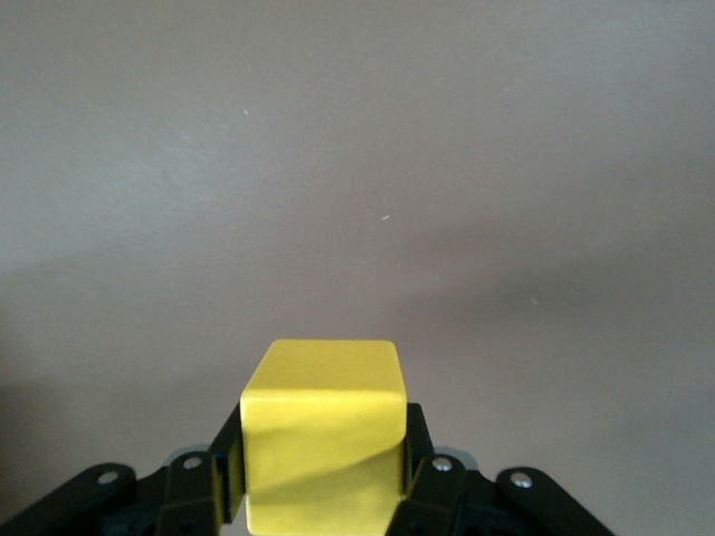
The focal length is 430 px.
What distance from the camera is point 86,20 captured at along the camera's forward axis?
0.34 metres

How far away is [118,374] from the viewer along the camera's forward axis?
1.315ft

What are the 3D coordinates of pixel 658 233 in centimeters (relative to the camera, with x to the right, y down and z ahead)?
(26.0, -3.1, 37.3)

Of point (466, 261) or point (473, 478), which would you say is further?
point (466, 261)

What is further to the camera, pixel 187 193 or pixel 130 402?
pixel 130 402

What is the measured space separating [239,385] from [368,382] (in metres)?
0.30

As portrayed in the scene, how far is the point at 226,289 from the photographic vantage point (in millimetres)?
385

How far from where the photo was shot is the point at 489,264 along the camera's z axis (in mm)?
379

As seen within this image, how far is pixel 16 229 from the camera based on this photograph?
0.38 metres

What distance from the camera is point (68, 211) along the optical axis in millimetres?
373

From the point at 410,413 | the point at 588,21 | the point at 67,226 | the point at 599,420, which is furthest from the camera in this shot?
the point at 599,420

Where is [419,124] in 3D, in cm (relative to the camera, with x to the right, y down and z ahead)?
(4.9, -12.1, 35.8)

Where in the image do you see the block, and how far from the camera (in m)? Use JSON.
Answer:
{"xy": [323, 430], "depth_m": 0.123}

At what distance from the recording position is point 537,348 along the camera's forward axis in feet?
1.29

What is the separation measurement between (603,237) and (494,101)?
0.15 meters

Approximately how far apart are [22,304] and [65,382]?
0.08m

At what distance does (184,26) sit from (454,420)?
41.4 cm

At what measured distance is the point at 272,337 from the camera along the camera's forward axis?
1.291ft
